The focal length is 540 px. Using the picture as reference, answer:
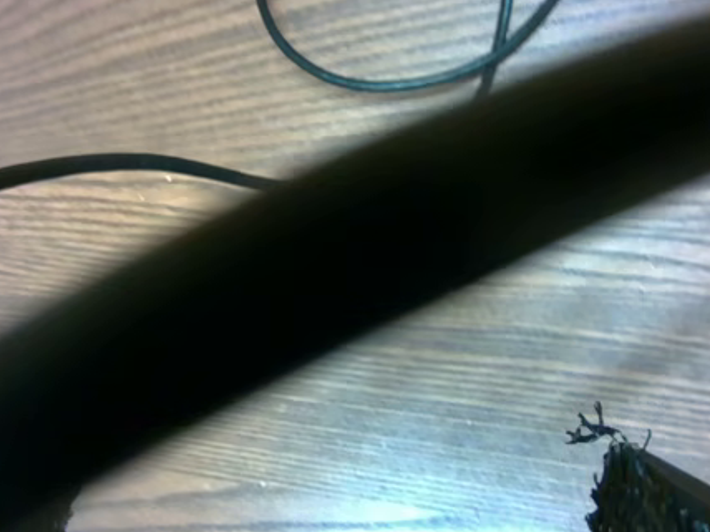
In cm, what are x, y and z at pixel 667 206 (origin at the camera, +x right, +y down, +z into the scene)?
(13.2, -2.5, 23.0)

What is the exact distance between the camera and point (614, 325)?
0.236m

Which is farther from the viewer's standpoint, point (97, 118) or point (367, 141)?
point (97, 118)

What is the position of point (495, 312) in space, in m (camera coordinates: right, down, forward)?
(0.064, 0.021, 0.247)

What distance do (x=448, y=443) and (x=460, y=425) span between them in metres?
0.011

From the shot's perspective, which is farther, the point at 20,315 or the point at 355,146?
the point at 20,315

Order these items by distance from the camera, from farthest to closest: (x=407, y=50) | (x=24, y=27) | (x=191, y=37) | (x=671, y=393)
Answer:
(x=24, y=27)
(x=191, y=37)
(x=407, y=50)
(x=671, y=393)

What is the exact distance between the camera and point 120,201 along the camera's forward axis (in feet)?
0.956

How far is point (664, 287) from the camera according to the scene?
23.1 centimetres

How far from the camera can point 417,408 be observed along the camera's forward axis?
257 millimetres

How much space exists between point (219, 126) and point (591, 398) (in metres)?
0.221

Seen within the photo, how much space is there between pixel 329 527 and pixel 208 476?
2.76 inches

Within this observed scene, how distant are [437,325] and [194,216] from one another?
0.450 feet

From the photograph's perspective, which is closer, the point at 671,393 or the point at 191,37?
the point at 671,393

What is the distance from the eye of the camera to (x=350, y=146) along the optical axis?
0.261 metres

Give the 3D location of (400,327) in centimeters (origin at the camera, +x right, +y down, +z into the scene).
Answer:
(2.2, 2.9, 25.8)

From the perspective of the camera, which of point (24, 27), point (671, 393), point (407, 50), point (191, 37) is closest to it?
point (671, 393)

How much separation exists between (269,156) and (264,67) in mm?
45

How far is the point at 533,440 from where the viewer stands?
0.245 metres

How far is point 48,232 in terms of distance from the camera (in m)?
0.303

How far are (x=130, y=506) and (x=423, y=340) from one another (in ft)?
0.629

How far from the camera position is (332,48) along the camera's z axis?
10.30 inches

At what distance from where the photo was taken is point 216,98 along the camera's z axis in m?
0.277
